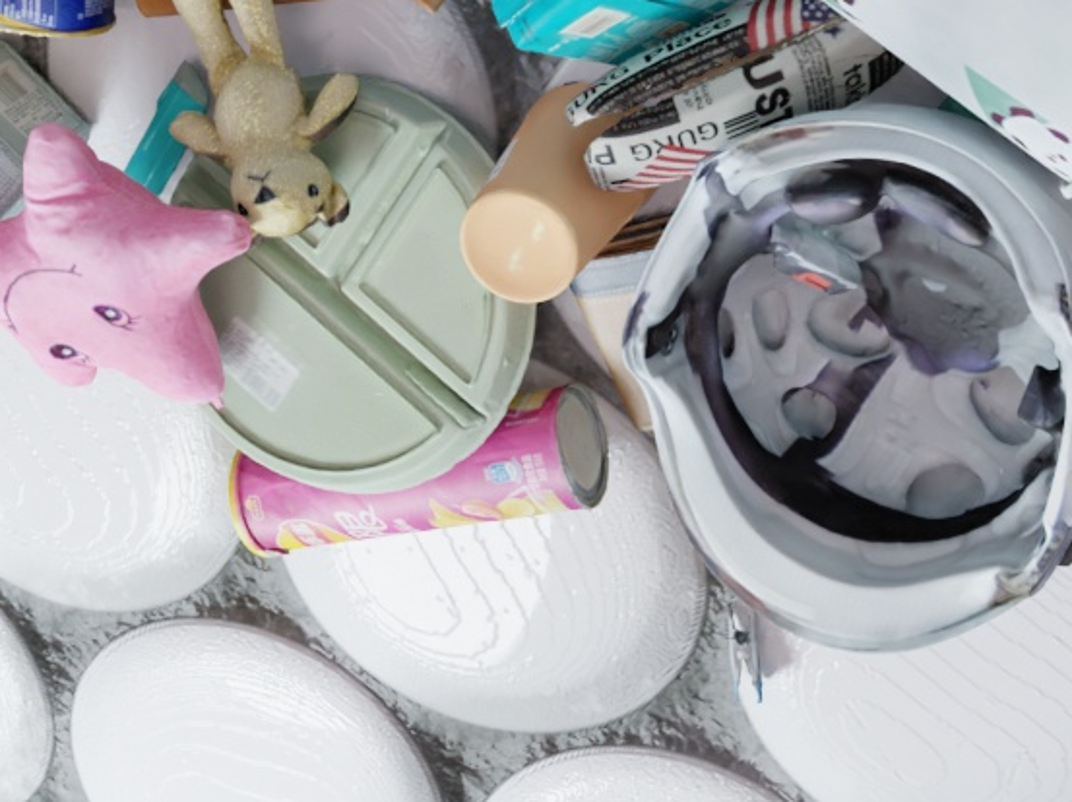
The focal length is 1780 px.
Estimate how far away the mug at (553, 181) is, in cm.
87.3
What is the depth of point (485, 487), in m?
0.96
